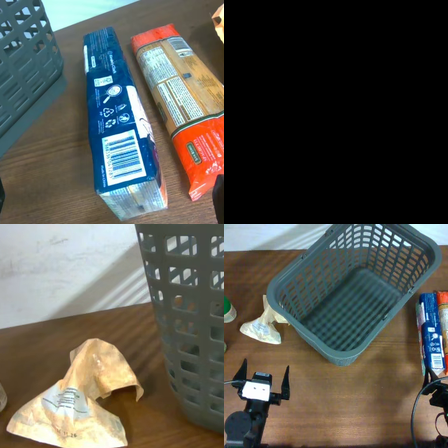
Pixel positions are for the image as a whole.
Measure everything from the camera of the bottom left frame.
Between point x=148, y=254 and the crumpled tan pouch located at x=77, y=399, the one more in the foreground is point x=148, y=254.
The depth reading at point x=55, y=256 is 562 mm.
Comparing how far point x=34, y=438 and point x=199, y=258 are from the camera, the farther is point x=34, y=438.
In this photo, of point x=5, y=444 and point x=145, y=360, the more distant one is point x=145, y=360.
